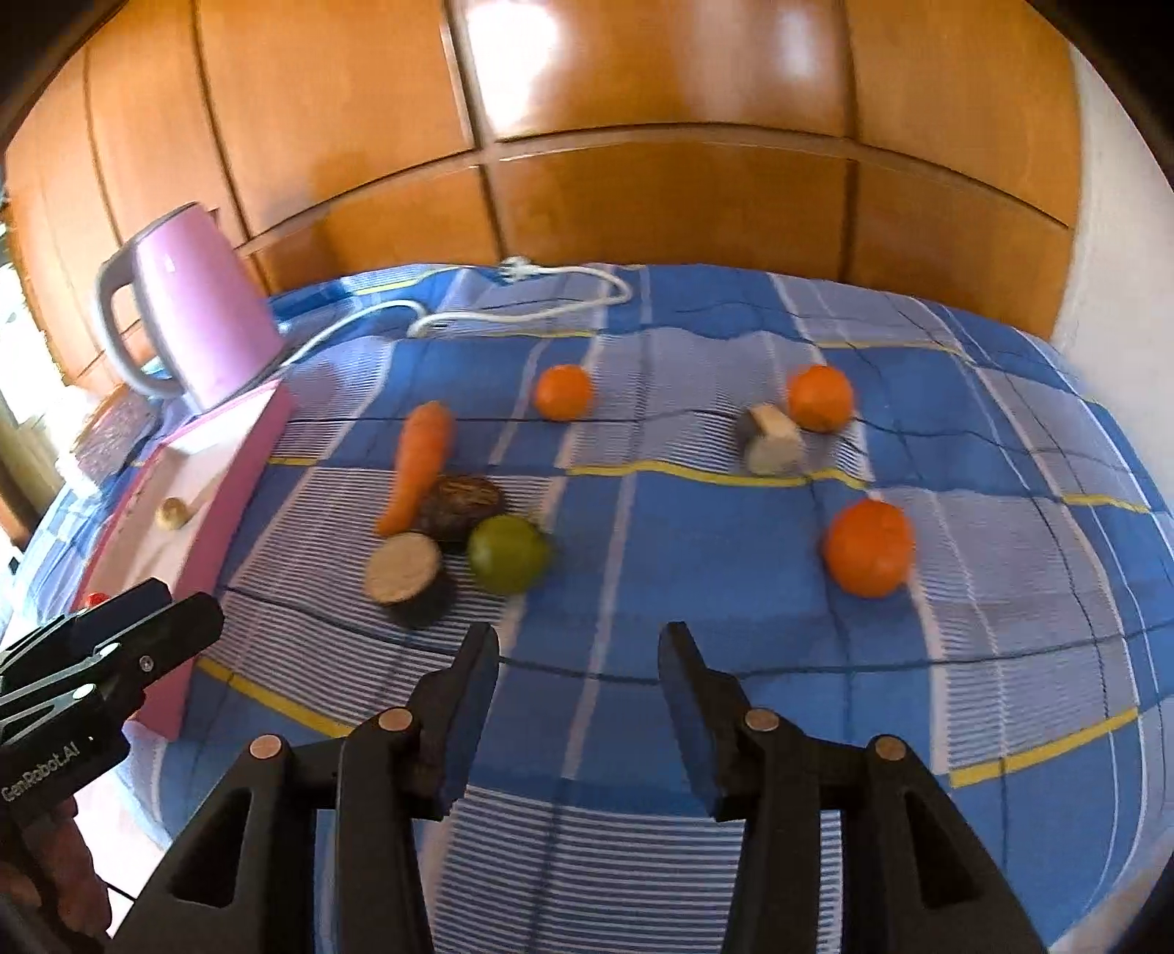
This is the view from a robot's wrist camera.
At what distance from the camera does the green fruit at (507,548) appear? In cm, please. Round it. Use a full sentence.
Along the camera's viewing axis, the green fruit at (507,548) is 17 cm out.
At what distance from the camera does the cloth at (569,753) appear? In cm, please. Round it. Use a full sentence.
Along the camera's viewing axis, the cloth at (569,753) is 13 cm out.
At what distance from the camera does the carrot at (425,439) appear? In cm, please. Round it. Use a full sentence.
Along the camera's viewing axis, the carrot at (425,439) is 24 cm out.
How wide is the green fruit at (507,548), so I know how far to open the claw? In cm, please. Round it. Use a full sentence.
The span of the green fruit at (507,548) from edge to edge is 3 cm.
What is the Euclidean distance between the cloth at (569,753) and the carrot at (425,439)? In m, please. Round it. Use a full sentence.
distance from the cloth at (569,753) to the carrot at (425,439) is roughly 0.18 m
